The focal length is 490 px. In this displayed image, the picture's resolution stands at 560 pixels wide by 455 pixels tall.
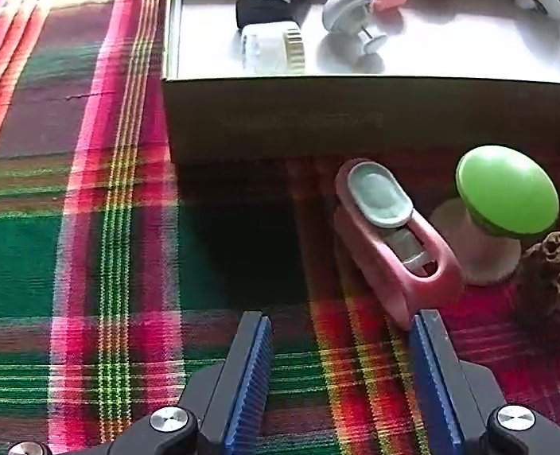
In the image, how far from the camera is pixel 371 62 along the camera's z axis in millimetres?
202

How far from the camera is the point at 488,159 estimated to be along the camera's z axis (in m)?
0.135

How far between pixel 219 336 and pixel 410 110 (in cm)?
9.4

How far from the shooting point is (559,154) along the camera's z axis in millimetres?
180

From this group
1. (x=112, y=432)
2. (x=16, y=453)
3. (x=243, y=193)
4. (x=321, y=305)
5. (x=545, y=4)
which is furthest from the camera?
(x=545, y=4)

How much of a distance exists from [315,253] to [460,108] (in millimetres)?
71

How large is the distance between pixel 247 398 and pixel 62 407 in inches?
2.39

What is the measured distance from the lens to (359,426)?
12.0 centimetres

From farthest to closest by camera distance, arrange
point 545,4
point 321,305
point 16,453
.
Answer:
point 545,4, point 321,305, point 16,453

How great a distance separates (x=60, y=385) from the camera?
12.1 centimetres

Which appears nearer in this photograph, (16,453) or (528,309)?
(16,453)

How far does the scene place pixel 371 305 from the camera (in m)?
0.140

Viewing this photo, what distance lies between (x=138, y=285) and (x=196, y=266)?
1.8 centimetres

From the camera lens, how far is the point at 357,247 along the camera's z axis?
0.139 m

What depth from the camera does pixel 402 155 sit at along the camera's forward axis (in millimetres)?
172

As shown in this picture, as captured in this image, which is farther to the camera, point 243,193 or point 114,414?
point 243,193

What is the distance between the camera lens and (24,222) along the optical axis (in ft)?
0.487

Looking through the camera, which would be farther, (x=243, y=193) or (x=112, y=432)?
(x=243, y=193)

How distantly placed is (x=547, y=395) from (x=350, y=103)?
0.359 ft

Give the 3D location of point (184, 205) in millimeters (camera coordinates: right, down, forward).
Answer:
(-31, -7, 156)

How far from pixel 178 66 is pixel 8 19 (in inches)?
4.51

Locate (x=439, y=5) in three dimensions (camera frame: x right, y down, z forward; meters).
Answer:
(0.085, -0.121, 0.237)

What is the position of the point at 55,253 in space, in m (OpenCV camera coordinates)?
(-0.071, 0.009, 0.143)
